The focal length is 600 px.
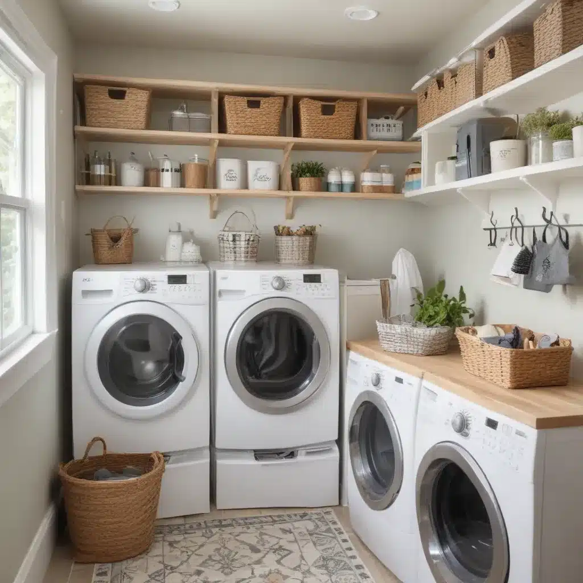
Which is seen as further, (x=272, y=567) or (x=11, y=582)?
(x=272, y=567)

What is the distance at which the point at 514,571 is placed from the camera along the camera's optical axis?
1651 millimetres

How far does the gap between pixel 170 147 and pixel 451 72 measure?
1572 mm

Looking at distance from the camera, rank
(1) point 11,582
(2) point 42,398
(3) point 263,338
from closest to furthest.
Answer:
(1) point 11,582
(2) point 42,398
(3) point 263,338

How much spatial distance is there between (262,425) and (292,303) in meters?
0.61

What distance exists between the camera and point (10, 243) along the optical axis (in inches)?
87.2

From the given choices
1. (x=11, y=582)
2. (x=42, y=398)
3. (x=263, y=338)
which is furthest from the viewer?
(x=263, y=338)

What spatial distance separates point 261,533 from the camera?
2732mm

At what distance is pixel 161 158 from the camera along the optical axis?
10.6 ft

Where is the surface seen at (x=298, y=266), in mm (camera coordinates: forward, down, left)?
(3143, -129, -37)

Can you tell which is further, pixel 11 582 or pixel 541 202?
pixel 541 202

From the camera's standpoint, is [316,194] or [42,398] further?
[316,194]

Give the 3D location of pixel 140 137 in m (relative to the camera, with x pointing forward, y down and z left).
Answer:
(3.16, -0.81, 0.79)

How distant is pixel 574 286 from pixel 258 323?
1395 mm

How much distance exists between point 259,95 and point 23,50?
1457 mm

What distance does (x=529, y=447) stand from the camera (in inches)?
64.2

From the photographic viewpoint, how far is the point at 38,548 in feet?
7.48

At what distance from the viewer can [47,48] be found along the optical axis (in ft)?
7.82

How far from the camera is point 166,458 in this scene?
288cm

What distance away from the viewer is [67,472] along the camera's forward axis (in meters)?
2.61

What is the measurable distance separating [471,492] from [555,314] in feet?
2.71

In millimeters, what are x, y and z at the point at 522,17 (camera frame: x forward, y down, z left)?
(2203, -1001, -845)

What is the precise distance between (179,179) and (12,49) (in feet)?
4.07
